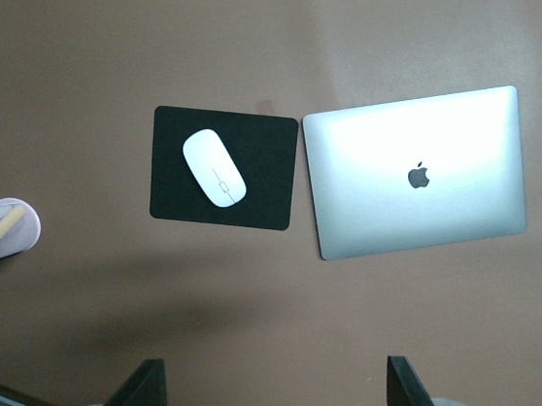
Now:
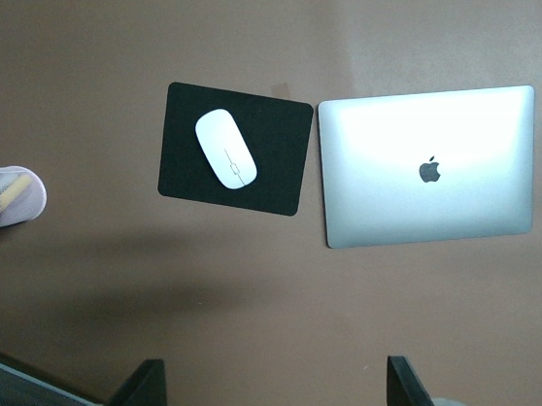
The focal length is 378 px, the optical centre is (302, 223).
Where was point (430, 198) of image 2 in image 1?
[422, 204]
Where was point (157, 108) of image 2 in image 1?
[145, 132]
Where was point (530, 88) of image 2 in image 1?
[513, 88]
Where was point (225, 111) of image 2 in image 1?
[211, 131]
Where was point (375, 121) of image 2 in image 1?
[360, 131]
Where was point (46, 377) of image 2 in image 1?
out of view
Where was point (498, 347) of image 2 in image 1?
[503, 350]
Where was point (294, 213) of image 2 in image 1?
[286, 227]
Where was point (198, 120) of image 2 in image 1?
[185, 142]
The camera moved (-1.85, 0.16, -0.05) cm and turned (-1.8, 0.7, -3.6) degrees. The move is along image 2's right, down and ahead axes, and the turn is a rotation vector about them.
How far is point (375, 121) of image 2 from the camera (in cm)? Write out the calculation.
In image 1: (360, 131)
Lens distortion: small
Without the rotation = (360, 131) rotated by (1.8, -0.7, 3.6) degrees = (362, 122)
Disparity in x = 362 - 375 = -13 px
Pixels from centre = 362 - 302 = 60 px
Depth = (focal length * move right - pixels from centre * move ahead) / disparity = (378 * (-1.85) - 60 * (-0.05)) / (-13) = (-699.3 - (-3)) / (-13) = -696.3 / (-13) = 53.6 cm
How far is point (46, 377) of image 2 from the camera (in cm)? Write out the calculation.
In image 1: out of view, so can't triangulate
Depth by eye: about 59.8 cm
